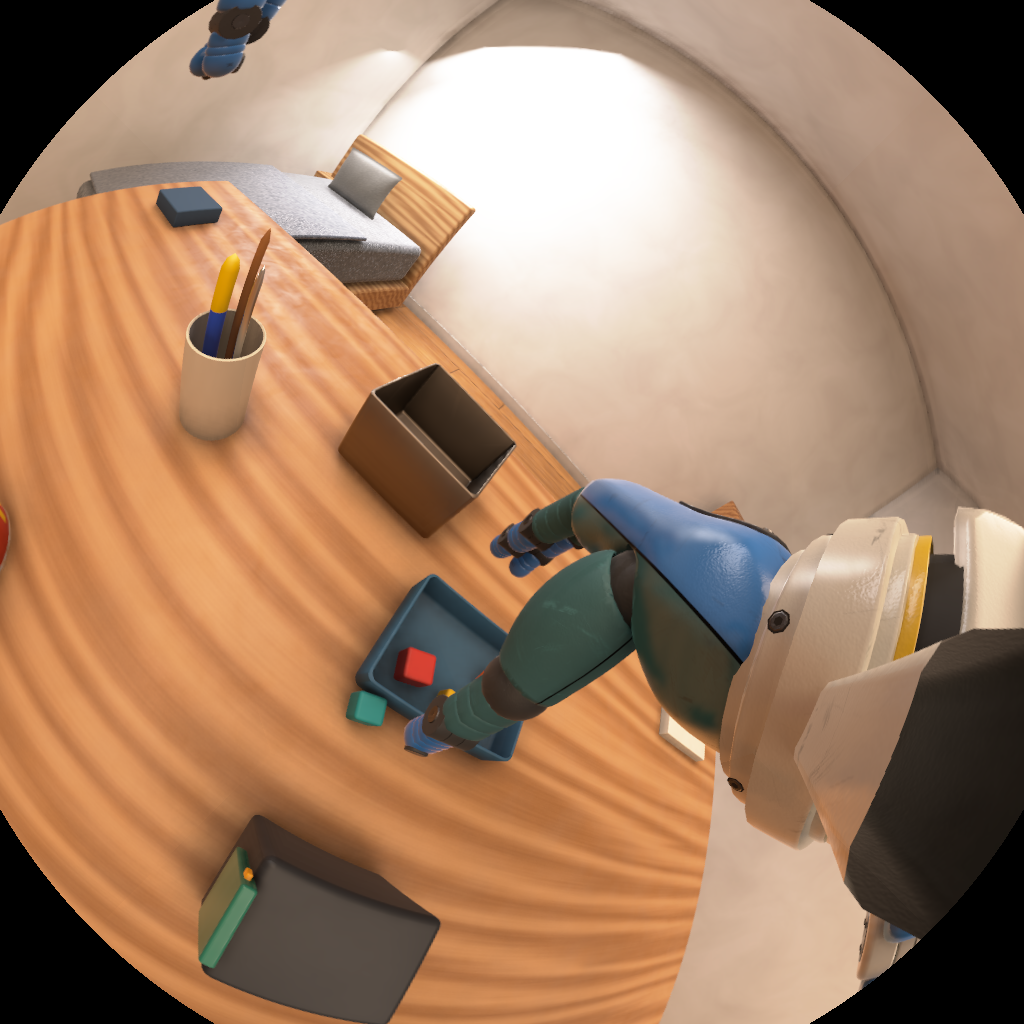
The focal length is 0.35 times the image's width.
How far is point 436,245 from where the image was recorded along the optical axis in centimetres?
162.0

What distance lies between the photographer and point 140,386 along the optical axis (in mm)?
181

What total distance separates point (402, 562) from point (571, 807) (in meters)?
0.317

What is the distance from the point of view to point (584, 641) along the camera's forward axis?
3.16 inches

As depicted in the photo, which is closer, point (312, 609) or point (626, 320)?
point (312, 609)

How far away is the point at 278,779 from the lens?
0.499 feet

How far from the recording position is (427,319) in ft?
6.977

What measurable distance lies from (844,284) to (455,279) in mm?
2452

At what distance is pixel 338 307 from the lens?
421 mm

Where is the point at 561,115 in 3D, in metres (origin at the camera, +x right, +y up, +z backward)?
(0.286, 2.290, -1.118)

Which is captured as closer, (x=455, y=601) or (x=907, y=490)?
(x=455, y=601)

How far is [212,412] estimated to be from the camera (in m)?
0.203

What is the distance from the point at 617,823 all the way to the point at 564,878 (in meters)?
0.111

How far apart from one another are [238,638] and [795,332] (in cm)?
249.7

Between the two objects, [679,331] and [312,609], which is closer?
[312,609]

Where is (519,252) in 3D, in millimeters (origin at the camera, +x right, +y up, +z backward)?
(45, 1540, -1730)

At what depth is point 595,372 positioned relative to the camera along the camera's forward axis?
2.021 metres

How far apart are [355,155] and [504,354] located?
163.8 cm

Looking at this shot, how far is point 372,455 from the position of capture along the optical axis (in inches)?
12.07

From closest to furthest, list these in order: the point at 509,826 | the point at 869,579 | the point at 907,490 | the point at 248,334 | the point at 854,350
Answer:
the point at 869,579 < the point at 248,334 < the point at 509,826 < the point at 854,350 < the point at 907,490

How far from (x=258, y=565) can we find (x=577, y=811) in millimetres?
393

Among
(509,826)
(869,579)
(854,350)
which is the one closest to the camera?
(869,579)

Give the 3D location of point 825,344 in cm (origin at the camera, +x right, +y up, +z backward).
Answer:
(187.2, 100.0, -137.5)
